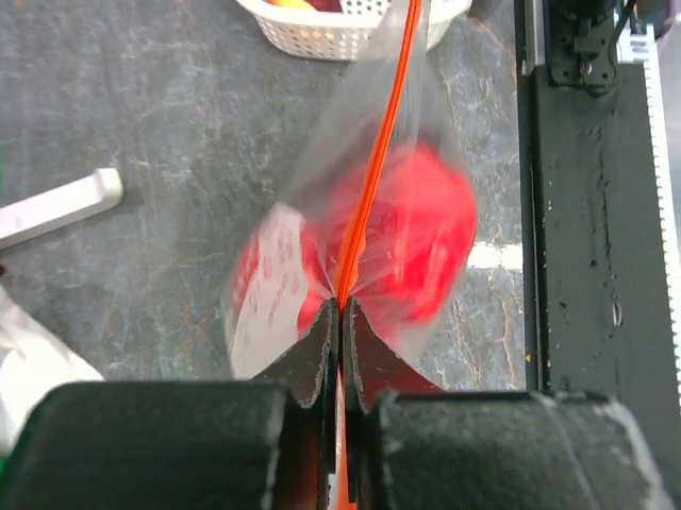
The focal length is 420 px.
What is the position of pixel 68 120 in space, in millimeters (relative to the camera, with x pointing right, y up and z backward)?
(-282, 138, -418)

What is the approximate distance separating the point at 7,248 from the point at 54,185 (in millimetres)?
72

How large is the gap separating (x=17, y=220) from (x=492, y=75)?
0.481 metres

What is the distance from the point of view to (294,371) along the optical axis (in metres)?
0.086

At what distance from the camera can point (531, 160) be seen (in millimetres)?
423

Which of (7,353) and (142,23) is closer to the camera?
(7,353)

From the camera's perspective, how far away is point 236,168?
1.341 ft

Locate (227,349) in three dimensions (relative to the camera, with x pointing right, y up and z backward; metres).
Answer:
(-0.107, -0.083, -0.374)

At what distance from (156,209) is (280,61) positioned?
198 millimetres

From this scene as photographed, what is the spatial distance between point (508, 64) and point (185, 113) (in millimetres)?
337

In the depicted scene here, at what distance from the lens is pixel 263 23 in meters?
0.386

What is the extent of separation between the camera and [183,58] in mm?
433

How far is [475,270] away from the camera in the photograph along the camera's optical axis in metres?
0.390

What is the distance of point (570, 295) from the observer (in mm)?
385

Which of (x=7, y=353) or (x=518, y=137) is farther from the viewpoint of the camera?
(x=518, y=137)

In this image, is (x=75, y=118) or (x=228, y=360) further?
(x=75, y=118)

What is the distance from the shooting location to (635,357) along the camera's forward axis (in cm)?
37.3

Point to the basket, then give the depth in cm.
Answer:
[341, 32], 36.7 cm
